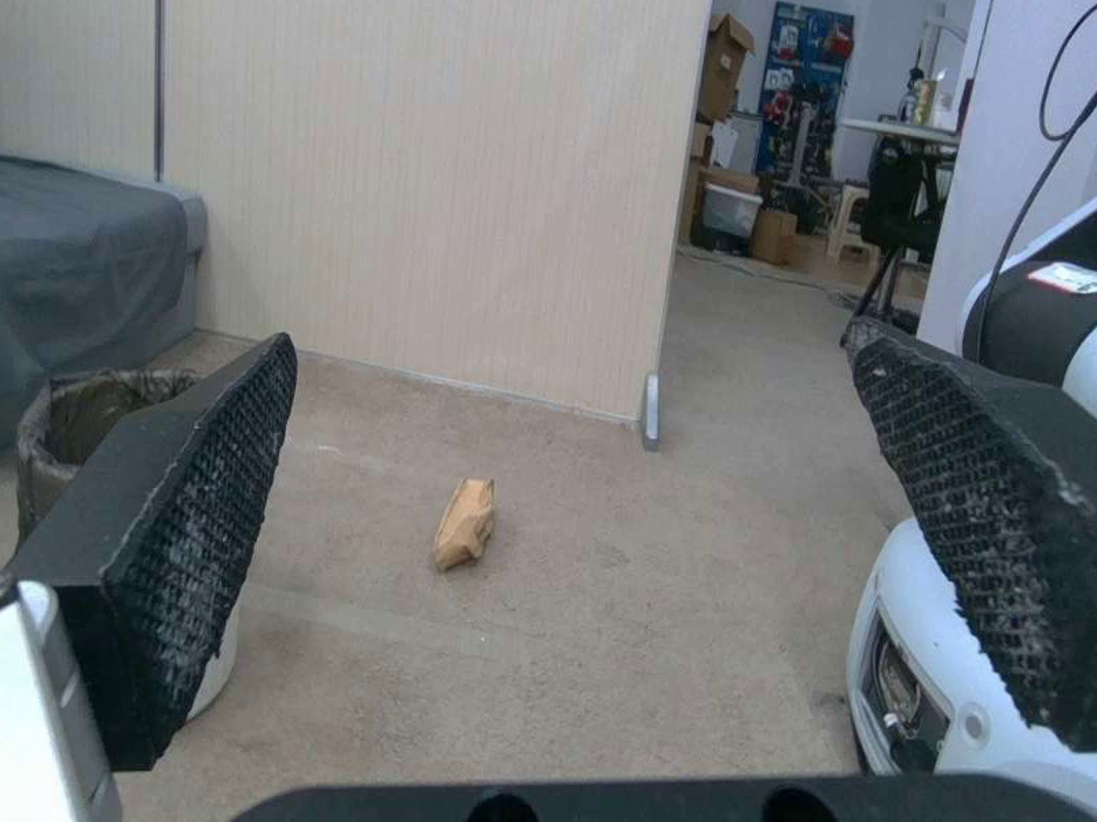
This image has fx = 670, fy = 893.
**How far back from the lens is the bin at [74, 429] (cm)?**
78.3 cm.

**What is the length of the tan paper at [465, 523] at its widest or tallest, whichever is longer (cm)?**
16.4 cm.

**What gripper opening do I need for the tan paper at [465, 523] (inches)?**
3.6 in.

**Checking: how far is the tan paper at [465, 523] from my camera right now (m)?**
1.111 m.

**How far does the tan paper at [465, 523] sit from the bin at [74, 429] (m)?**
0.564 m.

